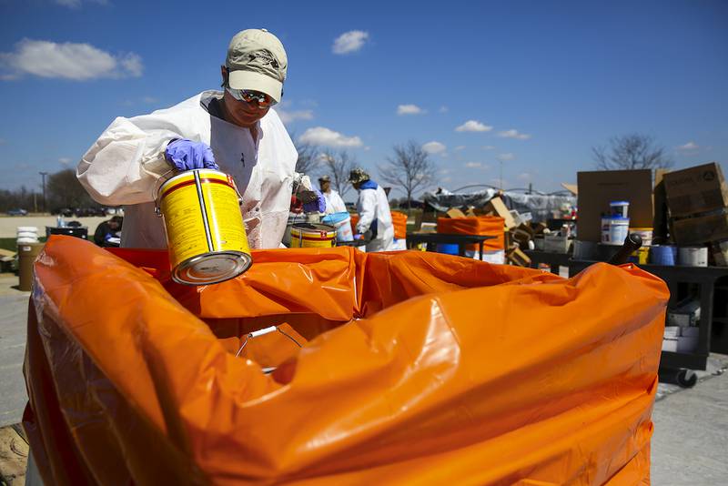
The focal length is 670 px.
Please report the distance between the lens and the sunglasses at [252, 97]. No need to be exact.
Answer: It's 170 cm away.
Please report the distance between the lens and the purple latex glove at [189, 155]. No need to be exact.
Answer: It's 144 cm away.
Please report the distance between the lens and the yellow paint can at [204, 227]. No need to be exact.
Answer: It's 129 cm away.
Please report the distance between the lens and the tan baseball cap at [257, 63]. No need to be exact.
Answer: It's 168 cm away.
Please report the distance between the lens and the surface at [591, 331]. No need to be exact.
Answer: It's 108 cm away.
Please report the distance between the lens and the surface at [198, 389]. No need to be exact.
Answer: It's 87 cm away.
